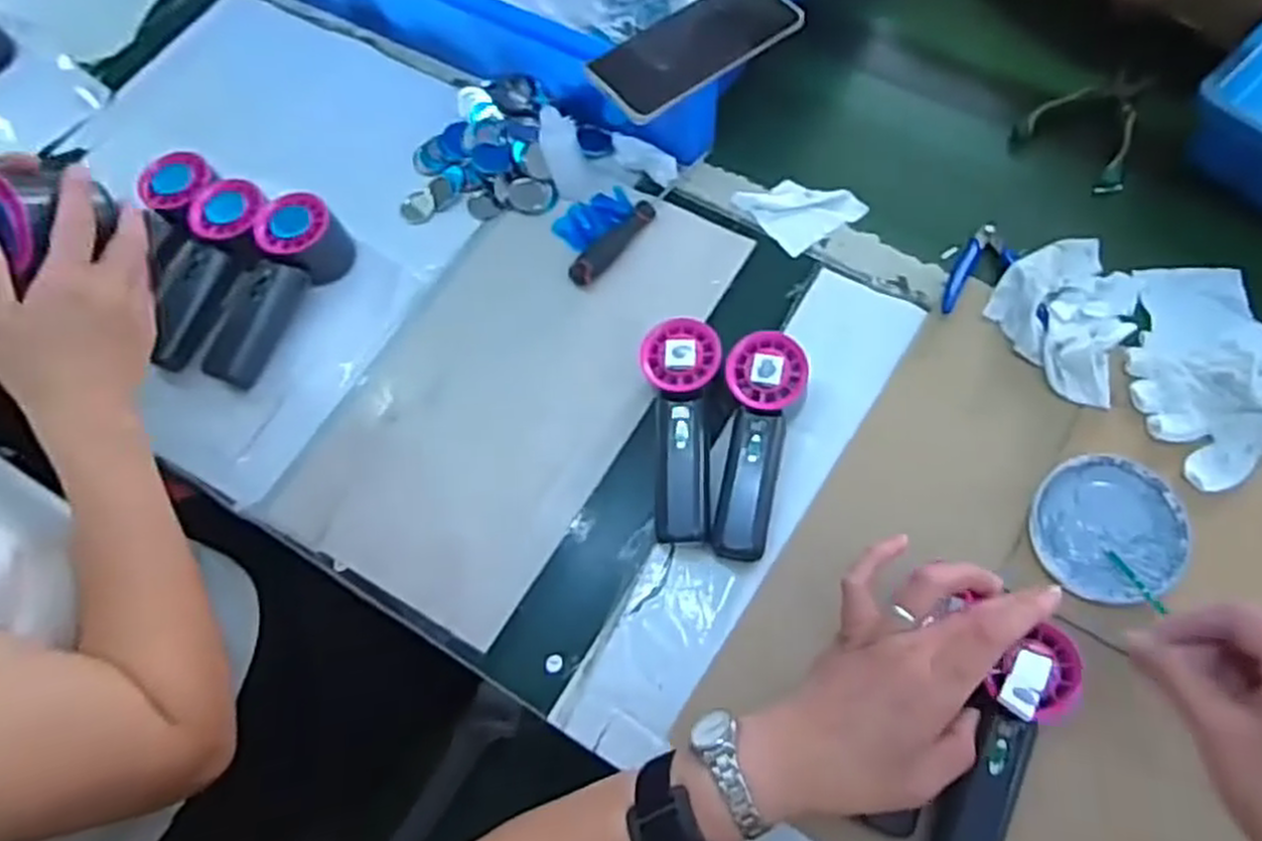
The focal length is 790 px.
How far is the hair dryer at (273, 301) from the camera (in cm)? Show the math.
Edge pixels: (330, 212), (200, 370)
Real size across the view ≈ 16.3 cm
Size in pixels = √((330 − 200)² + (370 − 212)²) = 205 px
Depth = focal length × real size ÷ size in pixels = 790 × 16.3 ÷ 205 = 62.8 cm
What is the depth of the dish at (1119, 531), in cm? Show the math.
Edge pixels: (1028, 531), (1191, 531)
Real size across the view ≈ 11.1 cm
Size in pixels = 1191 − 1028 = 163 px
Depth = focal length × real size ÷ size in pixels = 790 × 11.1 ÷ 163 = 53.8 cm
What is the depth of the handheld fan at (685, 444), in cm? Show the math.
Edge pixels: (680, 317), (680, 544)
Real size across the view ≈ 16.2 cm
Size in pixels = 544 − 317 = 227 px
Depth = focal length × real size ÷ size in pixels = 790 × 16.2 ÷ 227 = 56.4 cm
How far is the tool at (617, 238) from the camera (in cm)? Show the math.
Edge pixels: (651, 203), (572, 283)
Real size across the view ≈ 9.2 cm
Size in pixels = √((651 − 572)² + (283 − 203)²) = 112 px
Depth = focal length × real size ÷ size in pixels = 790 × 9.2 ÷ 112 = 64.9 cm
